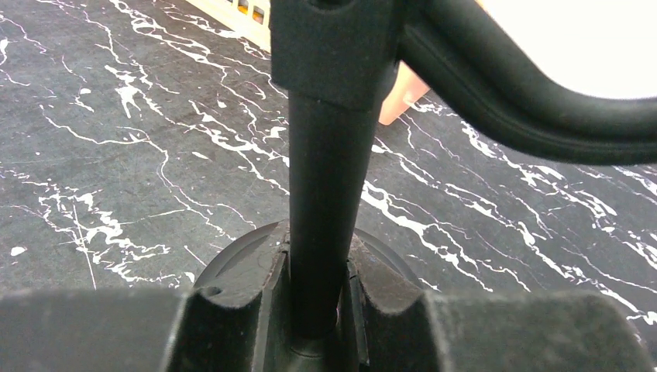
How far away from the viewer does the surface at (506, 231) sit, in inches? It's 9.9in away.
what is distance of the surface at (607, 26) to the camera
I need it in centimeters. Maybe 43.7cm.
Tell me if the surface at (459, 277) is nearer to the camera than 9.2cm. Nope.
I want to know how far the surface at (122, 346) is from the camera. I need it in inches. It's 1.2in away.
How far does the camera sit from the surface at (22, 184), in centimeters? Estimated at 17.1cm.
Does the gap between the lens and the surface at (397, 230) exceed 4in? Yep.
